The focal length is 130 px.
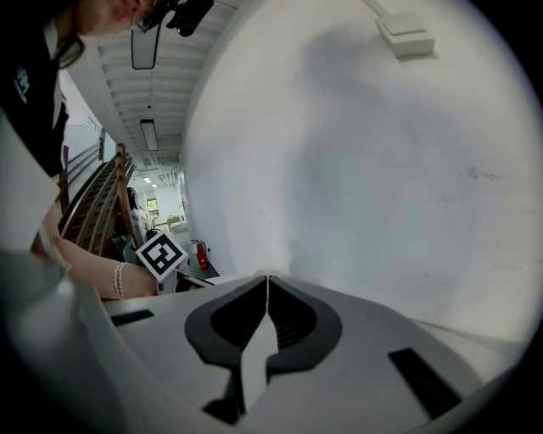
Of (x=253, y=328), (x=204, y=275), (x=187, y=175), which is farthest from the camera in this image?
(x=187, y=175)

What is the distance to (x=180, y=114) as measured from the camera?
6.150 ft

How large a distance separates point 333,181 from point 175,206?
682.0cm

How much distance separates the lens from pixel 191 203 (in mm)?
2217

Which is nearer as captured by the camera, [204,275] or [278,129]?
[278,129]

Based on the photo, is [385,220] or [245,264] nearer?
[385,220]

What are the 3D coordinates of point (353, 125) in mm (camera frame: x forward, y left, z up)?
(203, -168, 183)

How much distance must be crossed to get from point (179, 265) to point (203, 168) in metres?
1.206

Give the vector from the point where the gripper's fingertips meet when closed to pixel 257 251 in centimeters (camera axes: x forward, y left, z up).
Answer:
(49.0, 5.8, -12.2)

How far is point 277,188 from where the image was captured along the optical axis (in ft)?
1.357

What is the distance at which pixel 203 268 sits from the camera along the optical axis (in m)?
1.849

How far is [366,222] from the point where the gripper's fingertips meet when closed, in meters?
0.242

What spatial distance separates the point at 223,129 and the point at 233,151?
0.684 ft

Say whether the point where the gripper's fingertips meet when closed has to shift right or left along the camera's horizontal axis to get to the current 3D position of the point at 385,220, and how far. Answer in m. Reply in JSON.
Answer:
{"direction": "right", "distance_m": 0.229}

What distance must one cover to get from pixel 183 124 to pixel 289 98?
10.988 ft

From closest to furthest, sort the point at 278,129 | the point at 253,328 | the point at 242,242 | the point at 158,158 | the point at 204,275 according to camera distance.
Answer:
the point at 253,328 → the point at 278,129 → the point at 242,242 → the point at 204,275 → the point at 158,158

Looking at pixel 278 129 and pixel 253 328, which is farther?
pixel 278 129

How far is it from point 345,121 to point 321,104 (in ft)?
0.255

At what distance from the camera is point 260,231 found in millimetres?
544

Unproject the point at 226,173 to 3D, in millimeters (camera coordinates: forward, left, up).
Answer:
(707, 263, 242)

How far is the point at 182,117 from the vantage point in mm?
1996

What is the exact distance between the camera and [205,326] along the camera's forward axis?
0.155 feet

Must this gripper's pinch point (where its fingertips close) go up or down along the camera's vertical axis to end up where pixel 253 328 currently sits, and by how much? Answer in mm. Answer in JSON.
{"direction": "down", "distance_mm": 40}

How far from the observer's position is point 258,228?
1.800 feet

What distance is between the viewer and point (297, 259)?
0.404 m

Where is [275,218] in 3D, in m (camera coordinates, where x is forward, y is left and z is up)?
(0.450, -0.015, -0.012)

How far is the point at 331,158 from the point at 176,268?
37.1 centimetres
